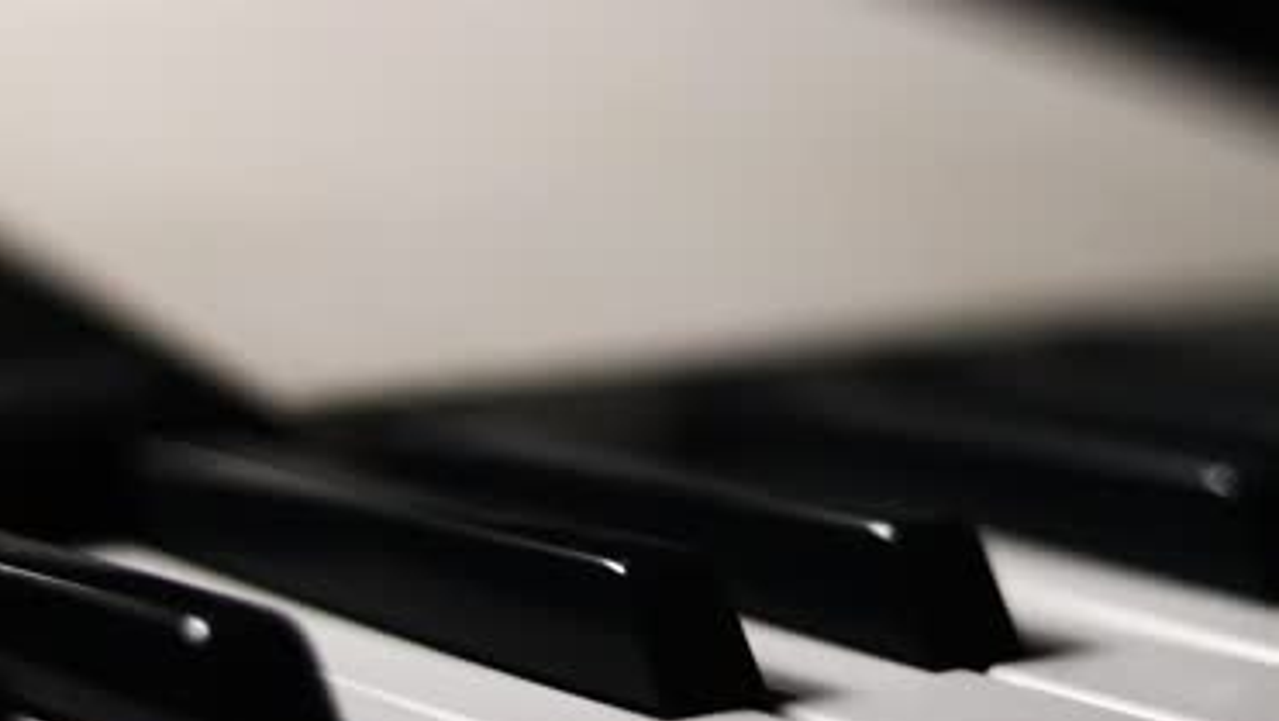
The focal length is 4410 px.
- How far from the camera would you say the surface at <8, 636> is, in metres? Roughly is fine. Just the number.
= 0.33
- Need to know the nearer one: the black key at <742, 543> or the surface at <318, 301>.
= black key at <742, 543>
- Looking at this photo, what's the depth of the white key at <822, 664>, in metres? Roughly is fine. Just the number.
= 0.35
